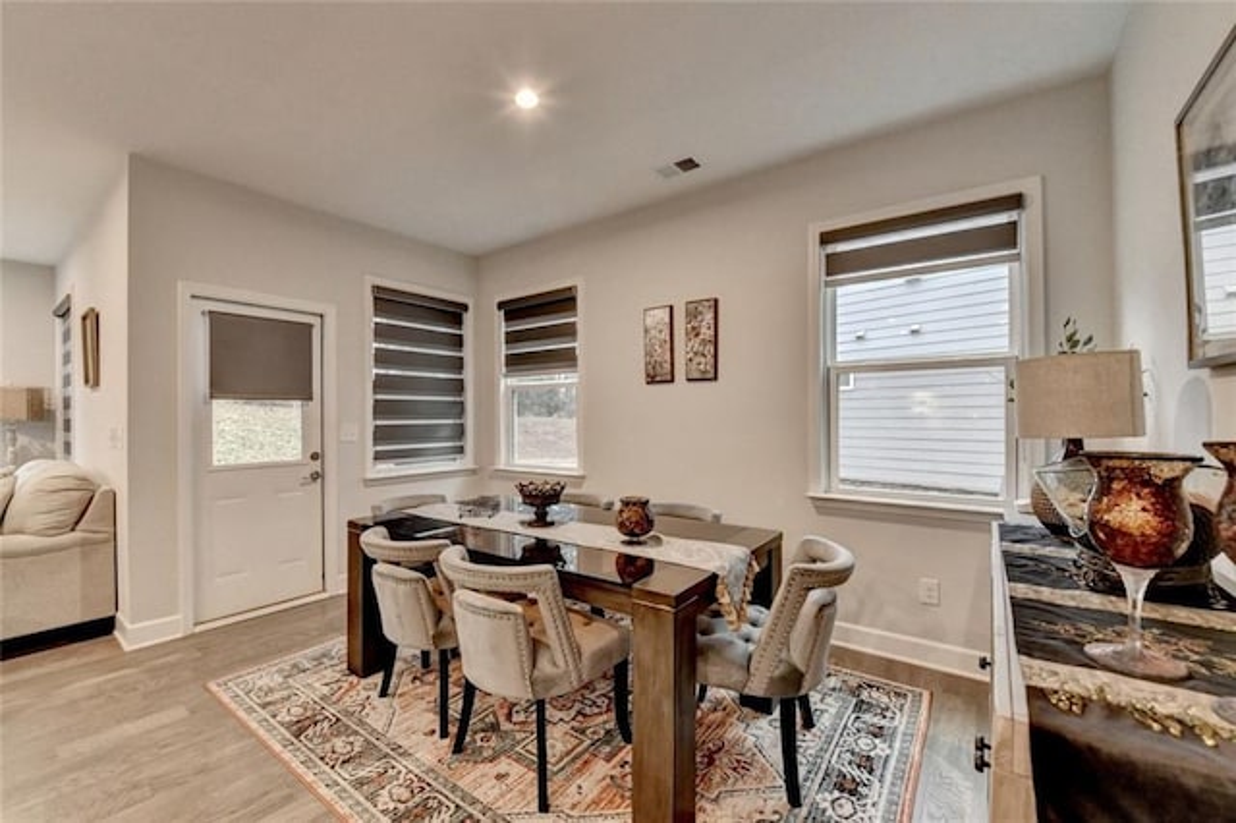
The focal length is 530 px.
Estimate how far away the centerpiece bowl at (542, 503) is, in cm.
258.8
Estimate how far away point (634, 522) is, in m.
2.19
